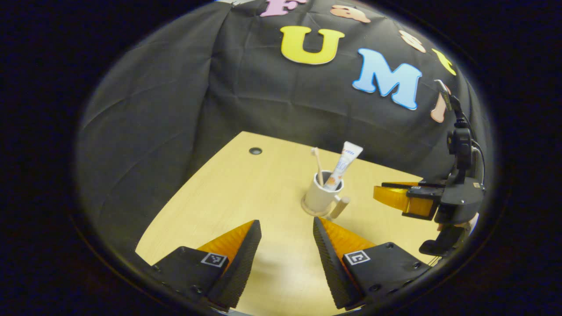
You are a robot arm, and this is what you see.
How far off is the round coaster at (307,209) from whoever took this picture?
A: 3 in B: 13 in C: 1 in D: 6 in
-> B
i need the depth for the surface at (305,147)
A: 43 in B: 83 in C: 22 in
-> C
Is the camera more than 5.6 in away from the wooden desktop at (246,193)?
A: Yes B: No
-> A
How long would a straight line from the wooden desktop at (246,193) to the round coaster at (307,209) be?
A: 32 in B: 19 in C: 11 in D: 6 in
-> D
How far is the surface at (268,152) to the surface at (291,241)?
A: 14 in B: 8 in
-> A
